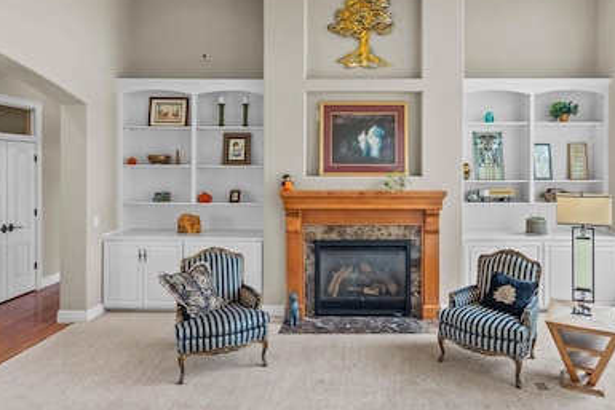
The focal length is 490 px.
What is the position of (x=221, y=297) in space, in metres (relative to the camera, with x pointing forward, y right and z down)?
(4.51, -0.74, 0.80)

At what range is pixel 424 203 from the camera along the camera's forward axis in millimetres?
5080

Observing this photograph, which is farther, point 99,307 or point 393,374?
point 99,307

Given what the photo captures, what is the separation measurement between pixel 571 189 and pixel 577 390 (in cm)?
299

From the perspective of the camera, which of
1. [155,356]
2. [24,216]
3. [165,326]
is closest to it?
[155,356]

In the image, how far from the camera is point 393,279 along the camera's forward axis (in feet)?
17.5

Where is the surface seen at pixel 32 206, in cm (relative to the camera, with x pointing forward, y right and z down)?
(698, -365, -1)

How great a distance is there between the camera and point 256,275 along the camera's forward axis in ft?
18.3

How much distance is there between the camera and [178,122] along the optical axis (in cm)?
607

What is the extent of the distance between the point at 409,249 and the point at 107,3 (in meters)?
4.45

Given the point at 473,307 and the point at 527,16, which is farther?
the point at 527,16

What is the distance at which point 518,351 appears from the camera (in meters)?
3.67

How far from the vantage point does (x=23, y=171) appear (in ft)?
22.1

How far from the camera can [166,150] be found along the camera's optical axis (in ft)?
20.5

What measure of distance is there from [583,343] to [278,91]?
3.74 meters

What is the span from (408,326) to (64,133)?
4.15m

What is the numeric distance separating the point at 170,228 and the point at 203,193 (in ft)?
2.13

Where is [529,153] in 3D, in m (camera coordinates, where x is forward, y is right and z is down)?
(5.60, 2.67, -0.61)

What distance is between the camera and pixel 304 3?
5.22 meters

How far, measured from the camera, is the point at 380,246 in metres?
5.30

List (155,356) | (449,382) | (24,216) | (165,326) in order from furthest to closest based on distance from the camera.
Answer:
(24,216)
(165,326)
(155,356)
(449,382)

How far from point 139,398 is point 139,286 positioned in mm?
2199

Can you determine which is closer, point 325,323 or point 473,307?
point 473,307
